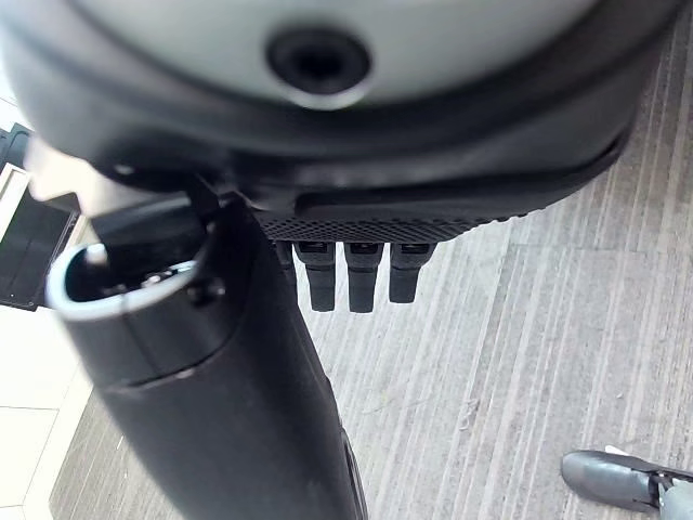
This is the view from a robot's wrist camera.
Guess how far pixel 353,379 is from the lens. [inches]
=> 30.2 in
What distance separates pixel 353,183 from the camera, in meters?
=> 0.061 m
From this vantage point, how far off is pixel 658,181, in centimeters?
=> 53.0 cm
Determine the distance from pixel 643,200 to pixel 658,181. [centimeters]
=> 3.9 cm
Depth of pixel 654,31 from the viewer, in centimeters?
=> 4.6 cm
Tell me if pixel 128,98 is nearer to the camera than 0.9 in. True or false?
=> false
